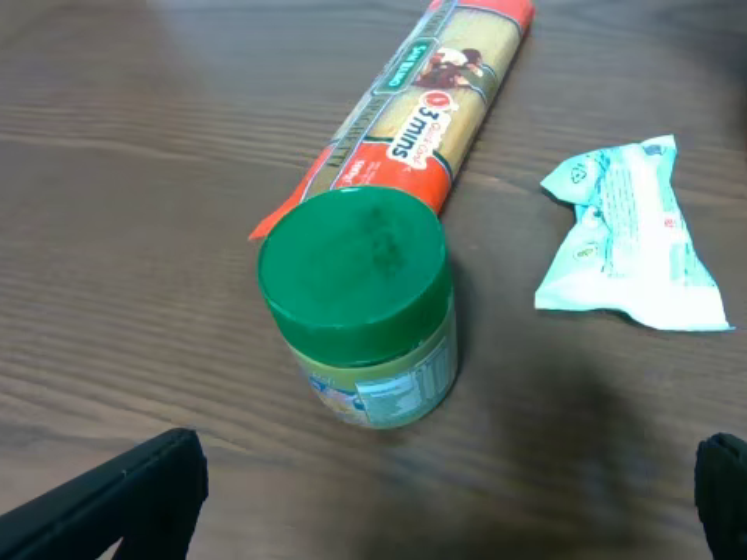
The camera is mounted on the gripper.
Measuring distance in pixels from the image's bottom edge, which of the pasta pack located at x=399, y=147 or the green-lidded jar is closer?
The green-lidded jar
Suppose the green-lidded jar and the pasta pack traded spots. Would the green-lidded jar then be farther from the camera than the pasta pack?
Yes
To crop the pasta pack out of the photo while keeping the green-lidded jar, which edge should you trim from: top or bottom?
Top
